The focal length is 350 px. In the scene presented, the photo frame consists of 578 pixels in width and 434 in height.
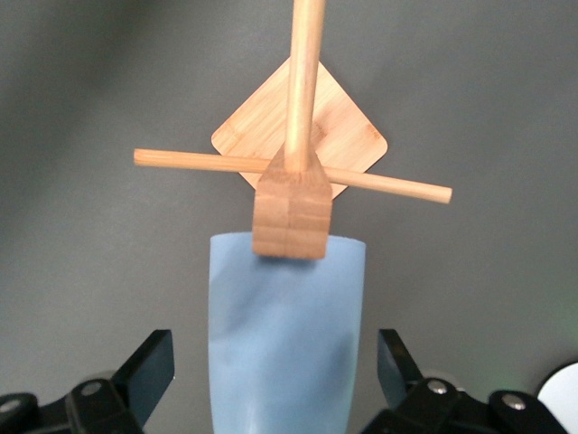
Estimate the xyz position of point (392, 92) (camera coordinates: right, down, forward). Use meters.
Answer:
(0.125, -0.155, 0.429)

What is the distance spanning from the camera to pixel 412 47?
41.5cm

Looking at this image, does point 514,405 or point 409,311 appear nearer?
point 514,405

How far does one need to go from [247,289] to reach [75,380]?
573mm

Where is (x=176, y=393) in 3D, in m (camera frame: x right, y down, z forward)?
(-0.182, 0.278, 0.551)

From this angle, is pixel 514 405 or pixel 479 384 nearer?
pixel 514 405

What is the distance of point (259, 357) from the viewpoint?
13.6cm

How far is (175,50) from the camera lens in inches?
16.67

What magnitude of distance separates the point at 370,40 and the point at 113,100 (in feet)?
1.08

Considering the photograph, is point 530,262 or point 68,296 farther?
point 68,296

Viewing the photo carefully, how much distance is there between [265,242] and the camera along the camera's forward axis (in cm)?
11.4

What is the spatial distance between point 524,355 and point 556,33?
438mm

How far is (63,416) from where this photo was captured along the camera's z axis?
0.10 meters

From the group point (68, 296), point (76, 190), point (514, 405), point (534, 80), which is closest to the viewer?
point (514, 405)

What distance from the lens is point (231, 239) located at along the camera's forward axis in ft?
0.47

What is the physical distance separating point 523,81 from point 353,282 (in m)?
0.42

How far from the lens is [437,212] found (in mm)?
466

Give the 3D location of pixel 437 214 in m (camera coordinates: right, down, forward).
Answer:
(0.196, -0.005, 0.466)

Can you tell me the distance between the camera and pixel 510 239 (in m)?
0.47

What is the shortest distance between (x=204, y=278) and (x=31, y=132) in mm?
297

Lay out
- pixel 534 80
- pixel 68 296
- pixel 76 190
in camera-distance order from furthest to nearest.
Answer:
pixel 68 296 > pixel 76 190 > pixel 534 80

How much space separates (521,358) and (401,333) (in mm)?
187

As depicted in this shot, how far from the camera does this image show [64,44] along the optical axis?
0.42 m
